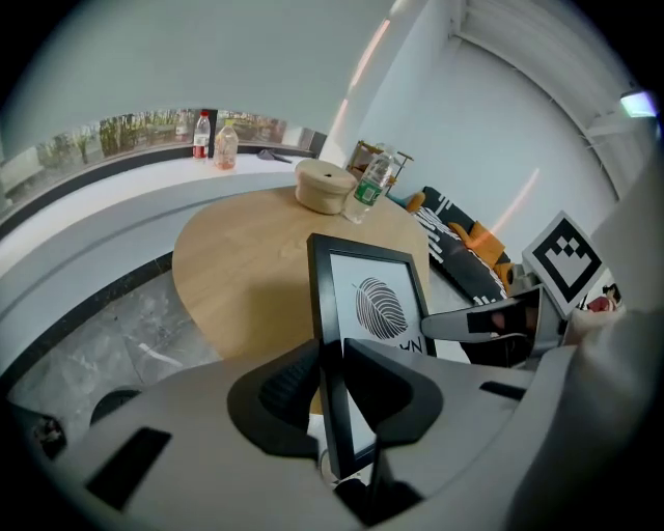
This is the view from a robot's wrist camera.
straight-line distance point 394,151 to the desk at 240,279 (cm): 45.1
the desk at 240,279 depth from viewpoint (cm): 20.7
depth of point 249,272 (cm): 22.1
camera-to-point 412,136 distance (cm): 170.3
nearer to lens (point 449,138 / point 392,324): point 392,324
sensor-to-point 394,151 distance (cm): 34.1
point 296,313/point 339,286 farther from lens: point 296,313
